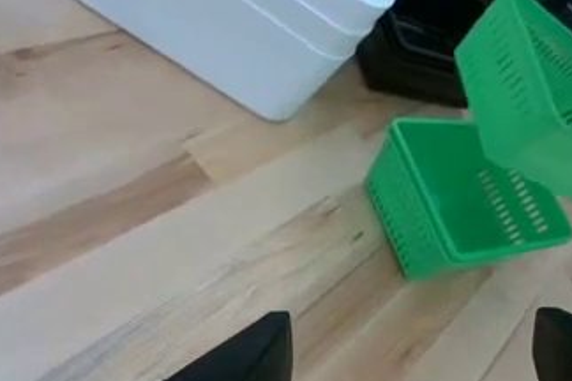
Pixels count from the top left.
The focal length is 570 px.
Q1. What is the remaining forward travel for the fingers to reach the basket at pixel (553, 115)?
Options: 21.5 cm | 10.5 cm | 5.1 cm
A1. 21.5 cm

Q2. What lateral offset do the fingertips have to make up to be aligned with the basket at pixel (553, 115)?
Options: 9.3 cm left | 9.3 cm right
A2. 9.3 cm right

